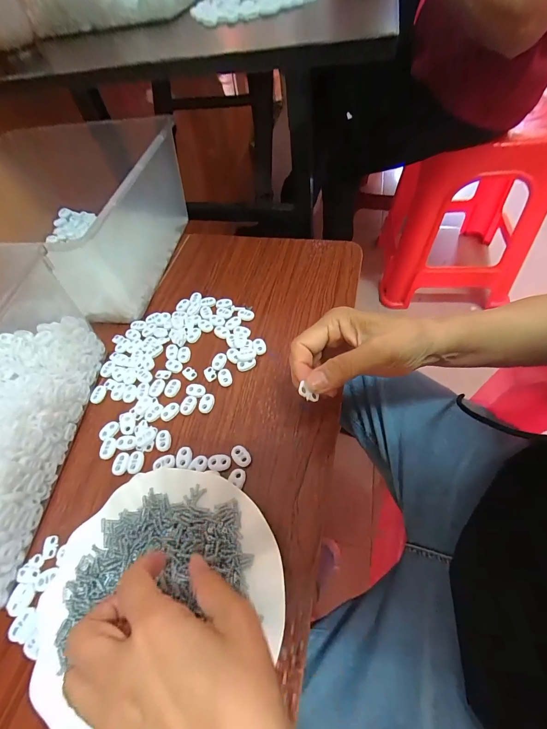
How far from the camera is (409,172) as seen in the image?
1045 millimetres

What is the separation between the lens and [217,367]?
1.213 feet

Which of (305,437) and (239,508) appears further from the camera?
(305,437)

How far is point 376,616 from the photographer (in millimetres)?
346

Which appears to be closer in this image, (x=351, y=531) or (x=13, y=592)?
(x=13, y=592)

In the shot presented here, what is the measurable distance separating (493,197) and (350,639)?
1.28 metres

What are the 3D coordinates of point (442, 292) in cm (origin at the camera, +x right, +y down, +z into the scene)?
(56.1, -23.9, 103.8)

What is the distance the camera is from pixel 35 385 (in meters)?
0.35

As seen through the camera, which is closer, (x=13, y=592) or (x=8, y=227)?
(x=13, y=592)

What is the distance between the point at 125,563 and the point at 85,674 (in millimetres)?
91

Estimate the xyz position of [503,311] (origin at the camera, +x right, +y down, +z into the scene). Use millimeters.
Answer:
(228, -52, 311)

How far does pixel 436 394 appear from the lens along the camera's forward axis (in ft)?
1.41

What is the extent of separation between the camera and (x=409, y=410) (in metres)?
0.42

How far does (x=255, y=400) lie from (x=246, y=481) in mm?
87

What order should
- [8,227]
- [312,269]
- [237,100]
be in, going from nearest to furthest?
1. [312,269]
2. [237,100]
3. [8,227]

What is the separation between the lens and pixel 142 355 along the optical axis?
390 mm

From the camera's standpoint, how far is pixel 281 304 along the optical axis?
424mm

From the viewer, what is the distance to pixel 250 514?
0.27m

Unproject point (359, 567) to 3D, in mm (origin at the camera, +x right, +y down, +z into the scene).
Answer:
(182, 432, 668)

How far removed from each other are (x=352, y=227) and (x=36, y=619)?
132.2 cm

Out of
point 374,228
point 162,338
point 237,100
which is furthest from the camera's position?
point 374,228

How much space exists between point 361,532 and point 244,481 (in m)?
0.55

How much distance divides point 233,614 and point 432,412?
33.8cm
